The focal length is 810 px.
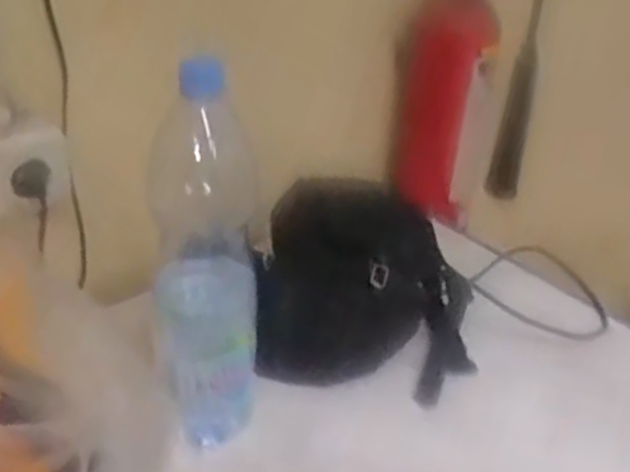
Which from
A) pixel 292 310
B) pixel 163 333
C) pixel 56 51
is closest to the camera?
pixel 163 333

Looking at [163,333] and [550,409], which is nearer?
[163,333]

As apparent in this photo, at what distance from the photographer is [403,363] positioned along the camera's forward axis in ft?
2.505

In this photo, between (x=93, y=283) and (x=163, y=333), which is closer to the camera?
(x=163, y=333)

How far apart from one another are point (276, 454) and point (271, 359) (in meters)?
0.141

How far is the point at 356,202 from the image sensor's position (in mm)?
770

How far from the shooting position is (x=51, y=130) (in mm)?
733

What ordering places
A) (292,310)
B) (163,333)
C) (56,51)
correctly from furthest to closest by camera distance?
(292,310), (56,51), (163,333)

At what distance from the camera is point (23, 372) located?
1.792 feet

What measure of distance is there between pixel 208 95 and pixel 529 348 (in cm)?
41.9

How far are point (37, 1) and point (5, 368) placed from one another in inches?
12.95

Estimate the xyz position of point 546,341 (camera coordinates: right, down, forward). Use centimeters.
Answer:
(22.6, 10.3, 78.6)

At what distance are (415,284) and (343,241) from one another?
0.082 meters

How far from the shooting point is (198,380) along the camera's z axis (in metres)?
0.634

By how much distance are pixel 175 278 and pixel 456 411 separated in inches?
11.45

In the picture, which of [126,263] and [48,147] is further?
[126,263]

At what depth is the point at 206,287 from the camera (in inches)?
25.61

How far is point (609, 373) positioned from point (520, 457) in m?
0.122

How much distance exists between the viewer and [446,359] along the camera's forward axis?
0.769 meters

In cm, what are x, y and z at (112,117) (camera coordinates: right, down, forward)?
(-19.7, -11.5, 78.3)

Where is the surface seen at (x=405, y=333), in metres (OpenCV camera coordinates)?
(0.089, 0.095, 0.794)

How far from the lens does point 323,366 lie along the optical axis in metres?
0.811
